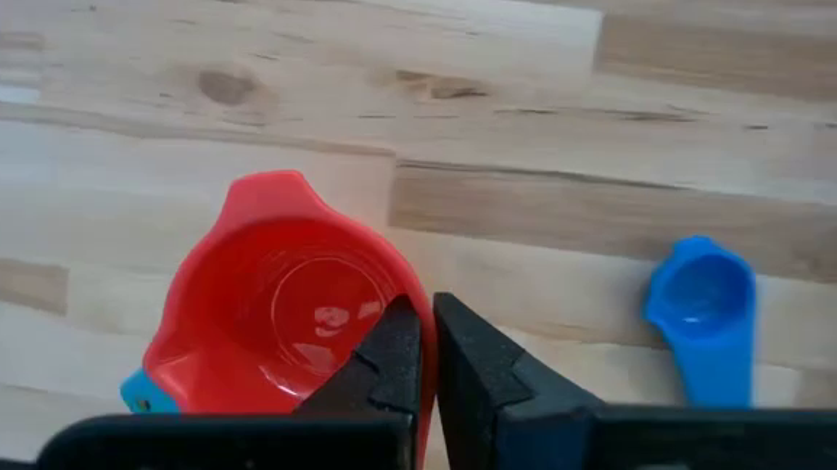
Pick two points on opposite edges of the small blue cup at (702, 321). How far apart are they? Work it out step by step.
True size ≈ 6.0 cm
Opposite edges: (644, 319), (755, 324)
Size in pixels = √((755 - 644)² + (324 - 319)²) = 111 px
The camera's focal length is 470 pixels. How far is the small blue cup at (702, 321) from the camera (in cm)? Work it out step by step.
Depth = focal length · true size / size in pixels = 470 · 6.0 / 111 = 25.4 cm
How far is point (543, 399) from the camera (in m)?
0.06
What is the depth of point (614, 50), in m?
0.26
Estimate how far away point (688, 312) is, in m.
0.26
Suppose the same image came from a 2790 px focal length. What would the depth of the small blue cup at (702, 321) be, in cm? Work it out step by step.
Depth = focal length · true size / size in pixels = 2790 · 6.0 / 111 = 150.8 cm
